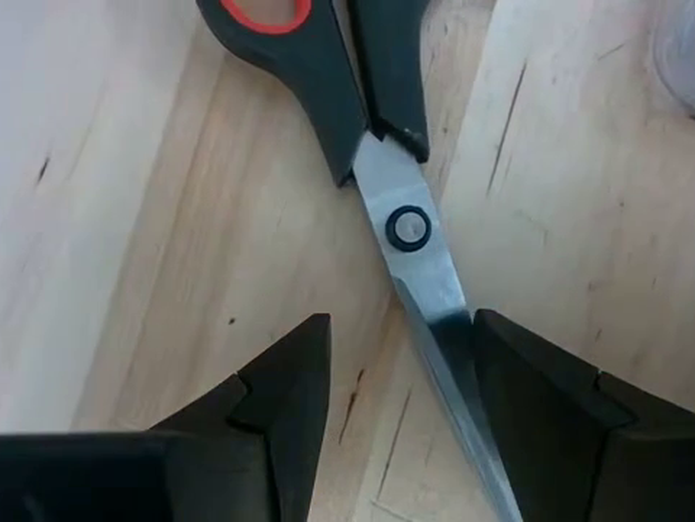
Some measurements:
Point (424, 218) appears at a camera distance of 109 mm.
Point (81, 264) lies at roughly 116 mm from the camera.
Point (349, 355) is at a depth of 112 mm.
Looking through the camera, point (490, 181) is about 115 mm away.
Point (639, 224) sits 113 mm from the camera.
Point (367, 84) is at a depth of 111 mm.
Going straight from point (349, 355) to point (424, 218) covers 37 mm.
